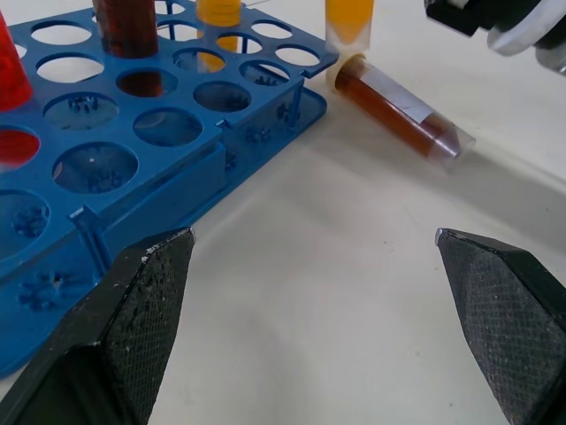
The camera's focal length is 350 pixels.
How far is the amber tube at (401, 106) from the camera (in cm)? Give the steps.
Physical size: about 2.7 cm
Opposite edges: (387, 127), (411, 93)
Size in pixels = sqrt((411 - 387)^2 + (127 - 93)^2) = 42 px
Distance from the camera = focal length * physical size / size in pixels = 350 * 2.7 / 42 = 22.5 cm
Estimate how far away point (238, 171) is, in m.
0.203
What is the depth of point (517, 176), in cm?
24.7
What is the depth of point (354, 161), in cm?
23.1
